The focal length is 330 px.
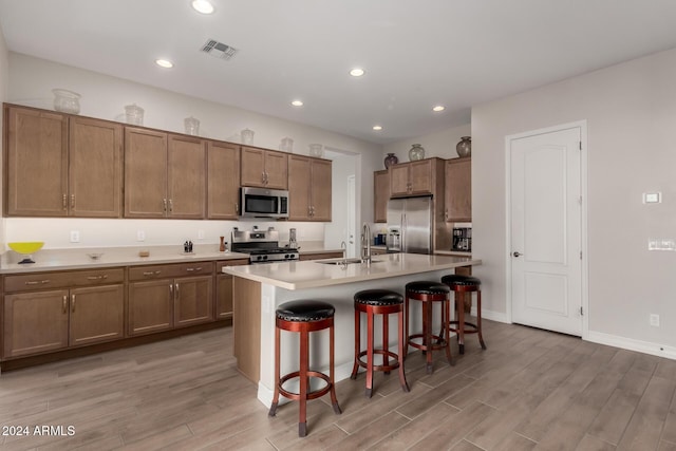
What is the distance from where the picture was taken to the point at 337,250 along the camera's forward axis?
5.45 m

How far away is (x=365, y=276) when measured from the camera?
2412mm

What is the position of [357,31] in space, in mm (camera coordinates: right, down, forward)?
(171, -1699, 2891)

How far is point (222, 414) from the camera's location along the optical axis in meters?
2.22

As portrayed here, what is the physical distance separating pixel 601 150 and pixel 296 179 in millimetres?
3907

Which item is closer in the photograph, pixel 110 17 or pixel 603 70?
pixel 110 17

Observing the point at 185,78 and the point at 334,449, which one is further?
the point at 185,78

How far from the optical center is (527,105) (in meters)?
4.15

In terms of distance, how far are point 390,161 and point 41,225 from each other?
17.3 feet

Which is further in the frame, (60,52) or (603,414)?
(60,52)

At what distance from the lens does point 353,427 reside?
2.08 meters

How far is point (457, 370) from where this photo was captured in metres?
2.90

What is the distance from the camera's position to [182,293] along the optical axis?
3.76m

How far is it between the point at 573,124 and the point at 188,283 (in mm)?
4765

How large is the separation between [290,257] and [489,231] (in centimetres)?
279

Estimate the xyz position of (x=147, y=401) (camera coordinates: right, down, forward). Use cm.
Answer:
(-137, 127, 238)

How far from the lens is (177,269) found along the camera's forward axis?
3738 mm

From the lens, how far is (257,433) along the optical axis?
2027 mm

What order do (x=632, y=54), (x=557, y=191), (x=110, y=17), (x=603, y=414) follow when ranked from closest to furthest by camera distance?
(x=603, y=414) < (x=110, y=17) < (x=632, y=54) < (x=557, y=191)

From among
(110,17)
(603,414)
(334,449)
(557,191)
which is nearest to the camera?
(334,449)

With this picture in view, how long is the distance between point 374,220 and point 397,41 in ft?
13.2

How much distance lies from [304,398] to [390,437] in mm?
559

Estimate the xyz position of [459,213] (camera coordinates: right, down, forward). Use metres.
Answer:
(1.96, -0.19, 5.31)
